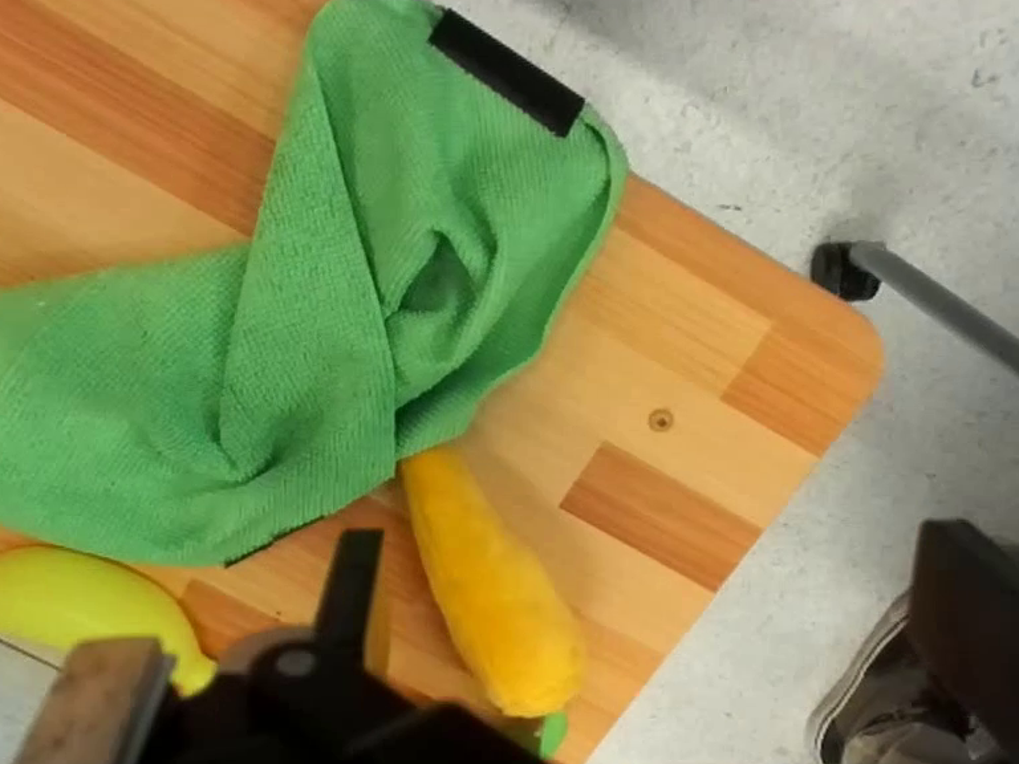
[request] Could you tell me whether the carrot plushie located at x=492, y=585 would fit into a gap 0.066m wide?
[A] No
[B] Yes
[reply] B
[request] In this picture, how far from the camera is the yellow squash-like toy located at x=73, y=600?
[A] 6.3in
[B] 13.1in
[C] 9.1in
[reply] B
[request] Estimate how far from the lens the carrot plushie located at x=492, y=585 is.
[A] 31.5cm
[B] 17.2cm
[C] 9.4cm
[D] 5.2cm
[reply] A
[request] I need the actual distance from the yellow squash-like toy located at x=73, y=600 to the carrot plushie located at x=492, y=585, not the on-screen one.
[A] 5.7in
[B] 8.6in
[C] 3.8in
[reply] A
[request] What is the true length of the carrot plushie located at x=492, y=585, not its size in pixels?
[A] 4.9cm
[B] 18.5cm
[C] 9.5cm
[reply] C
